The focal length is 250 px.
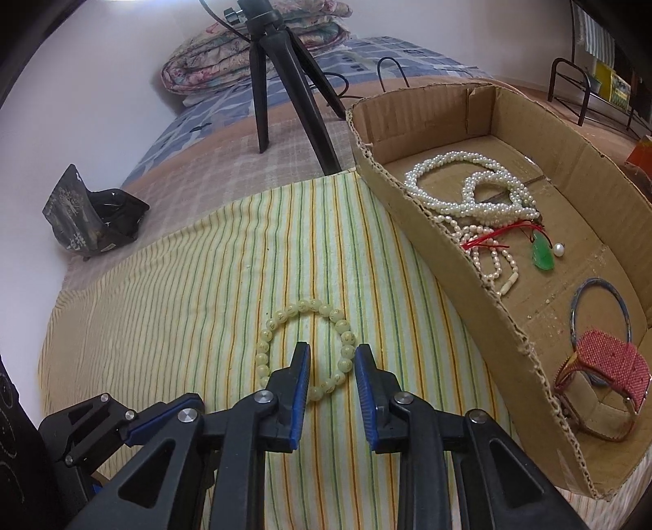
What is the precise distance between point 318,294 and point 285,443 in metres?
0.098

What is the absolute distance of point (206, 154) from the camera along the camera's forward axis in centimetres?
31.7

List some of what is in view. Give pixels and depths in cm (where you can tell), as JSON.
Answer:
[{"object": "tripod", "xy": [281, 73], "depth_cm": 15.4}, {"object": "shallow cardboard box", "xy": [448, 261]}, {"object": "bangle", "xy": [601, 310]}, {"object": "red watch strap", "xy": [611, 363]}, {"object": "green pendant", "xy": [544, 253]}, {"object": "black bag", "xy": [90, 216]}]

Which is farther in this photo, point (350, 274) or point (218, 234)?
point (218, 234)

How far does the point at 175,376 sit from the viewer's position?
5.88 inches

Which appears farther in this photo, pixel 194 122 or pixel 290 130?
pixel 194 122

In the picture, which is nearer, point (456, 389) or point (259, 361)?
point (456, 389)

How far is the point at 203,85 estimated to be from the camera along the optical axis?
0.655 meters

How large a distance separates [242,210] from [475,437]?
0.729 ft

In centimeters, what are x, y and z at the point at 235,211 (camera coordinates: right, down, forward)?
(-8.4, -6.5, 20.8)

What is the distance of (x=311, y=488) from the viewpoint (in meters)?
0.100

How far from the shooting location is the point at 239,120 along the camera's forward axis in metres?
0.393

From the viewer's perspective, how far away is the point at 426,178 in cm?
16.8

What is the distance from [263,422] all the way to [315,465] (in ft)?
0.210

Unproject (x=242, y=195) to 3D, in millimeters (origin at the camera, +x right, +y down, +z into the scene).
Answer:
(-86, -89, 229)

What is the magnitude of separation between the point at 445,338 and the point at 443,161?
0.138 metres

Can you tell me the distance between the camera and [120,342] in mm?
181

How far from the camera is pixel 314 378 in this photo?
129 mm
